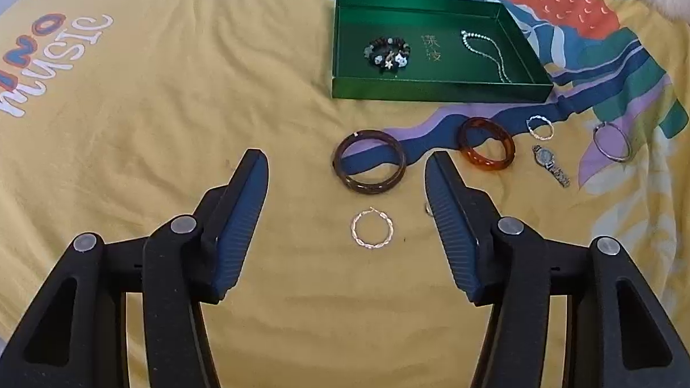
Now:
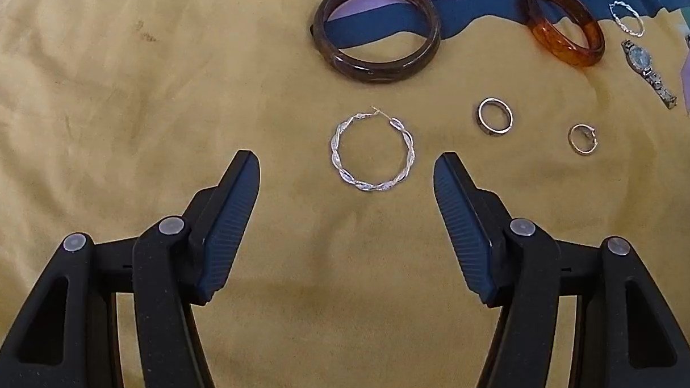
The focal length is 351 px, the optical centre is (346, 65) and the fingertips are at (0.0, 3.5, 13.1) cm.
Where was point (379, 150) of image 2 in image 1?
[375, 229]
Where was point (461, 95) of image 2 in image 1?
[418, 197]
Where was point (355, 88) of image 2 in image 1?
[360, 197]
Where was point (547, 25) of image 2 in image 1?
[471, 150]
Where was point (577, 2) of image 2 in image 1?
[498, 127]
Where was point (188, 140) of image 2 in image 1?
[276, 230]
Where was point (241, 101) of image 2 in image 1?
[301, 208]
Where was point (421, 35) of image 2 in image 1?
[395, 164]
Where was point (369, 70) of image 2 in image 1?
[367, 187]
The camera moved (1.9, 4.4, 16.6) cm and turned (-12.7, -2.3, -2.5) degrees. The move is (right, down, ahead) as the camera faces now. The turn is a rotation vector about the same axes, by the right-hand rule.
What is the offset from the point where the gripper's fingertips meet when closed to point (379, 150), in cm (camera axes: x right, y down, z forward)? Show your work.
In image 1: (375, 229)
Lens distortion: small
Corrected for the turn = (375, 229) rotated by (12.7, 2.3, 2.5) degrees = (382, 144)
Parallax in y = 144 - 150 = -6 px, too small to triangulate
Depth ≈ 15.9 cm
Right of the camera = (x - centre x) · depth / focal length = (379 - 346) · 15.9 / 351 = 1.5 cm
Down from the camera = (y - centre y) · depth / focal length = (150 - 65) · 15.9 / 351 = 3.9 cm
Offset = (right, down, depth) - fingertips = (1.5, 3.9, 15.9) - (0.0, 3.5, 13.1) = (1.5, 0.4, 2.8) cm
Between the fingers? no
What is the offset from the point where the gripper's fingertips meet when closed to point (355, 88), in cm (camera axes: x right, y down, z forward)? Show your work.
In image 1: (360, 197)
Lens distortion: too large to triangulate
Depth ≈ 18.2 cm
Right of the camera = (x - centre x) · depth / focal length = (355 - 346) · 18.2 / 351 = 0.5 cm
Down from the camera = (y - centre y) · depth / focal length = (88 - 65) · 18.2 / 351 = 1.2 cm
Offset = (right, down, depth) - fingertips = (0.5, 1.2, 18.2) - (0.0, 3.5, 13.1) = (0.5, -2.3, 5.1) cm
Between the fingers? no
